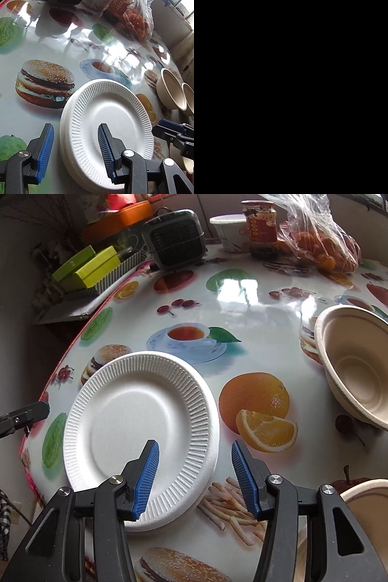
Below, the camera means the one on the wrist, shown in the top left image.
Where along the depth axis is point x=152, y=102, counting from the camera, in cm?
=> 32.8 cm.
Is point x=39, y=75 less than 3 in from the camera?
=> Nope.
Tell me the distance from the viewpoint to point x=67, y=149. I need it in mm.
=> 146 mm.
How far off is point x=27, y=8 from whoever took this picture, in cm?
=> 25.2 cm.
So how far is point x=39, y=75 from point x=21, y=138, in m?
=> 0.101 m.
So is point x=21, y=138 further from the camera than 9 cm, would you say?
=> Yep.
